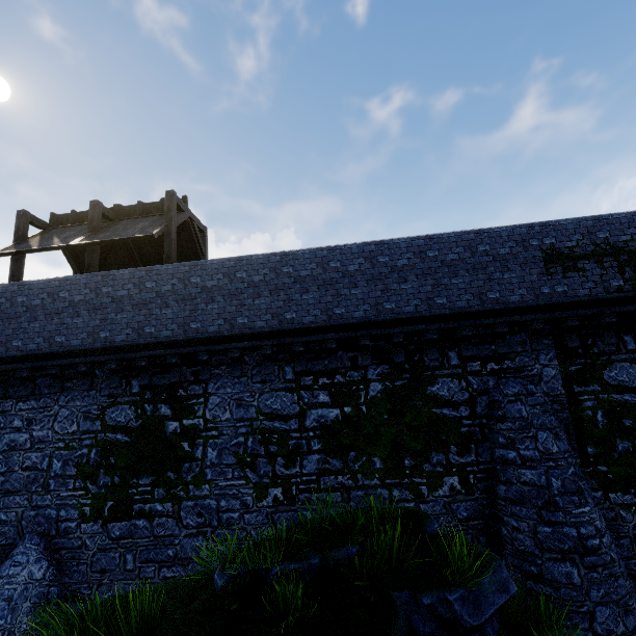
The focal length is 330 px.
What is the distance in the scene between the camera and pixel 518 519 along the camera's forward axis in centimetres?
809

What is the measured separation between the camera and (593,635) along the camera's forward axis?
6747mm

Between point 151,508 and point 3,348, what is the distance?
711 cm

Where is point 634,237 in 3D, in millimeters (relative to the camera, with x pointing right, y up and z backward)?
(9243, 2352, -9666)

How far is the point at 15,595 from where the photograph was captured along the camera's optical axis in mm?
8889

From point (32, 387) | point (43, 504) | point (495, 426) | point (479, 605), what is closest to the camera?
point (479, 605)

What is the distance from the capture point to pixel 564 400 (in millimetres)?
9393

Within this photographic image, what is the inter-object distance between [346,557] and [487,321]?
7.16 meters

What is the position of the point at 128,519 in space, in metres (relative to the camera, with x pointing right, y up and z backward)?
(-5.63, -5.97, -9.87)

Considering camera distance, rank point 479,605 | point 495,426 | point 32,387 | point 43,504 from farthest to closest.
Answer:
point 32,387 > point 43,504 > point 495,426 > point 479,605

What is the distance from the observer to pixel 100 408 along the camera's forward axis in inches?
420

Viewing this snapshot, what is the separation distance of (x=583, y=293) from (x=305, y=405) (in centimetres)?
869

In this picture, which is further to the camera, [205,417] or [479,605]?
[205,417]

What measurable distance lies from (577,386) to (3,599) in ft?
54.8

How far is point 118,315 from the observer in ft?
35.2

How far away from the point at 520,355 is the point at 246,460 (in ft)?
28.5

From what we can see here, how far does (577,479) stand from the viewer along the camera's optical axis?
804 centimetres

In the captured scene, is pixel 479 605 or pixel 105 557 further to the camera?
pixel 105 557

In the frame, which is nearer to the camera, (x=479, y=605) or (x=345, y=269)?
(x=479, y=605)

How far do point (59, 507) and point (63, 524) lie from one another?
0.50 meters

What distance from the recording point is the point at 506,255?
992 centimetres

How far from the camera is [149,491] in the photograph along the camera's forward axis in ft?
32.8

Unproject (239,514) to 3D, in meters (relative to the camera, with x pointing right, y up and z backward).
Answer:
(-2.27, -5.70, -9.60)
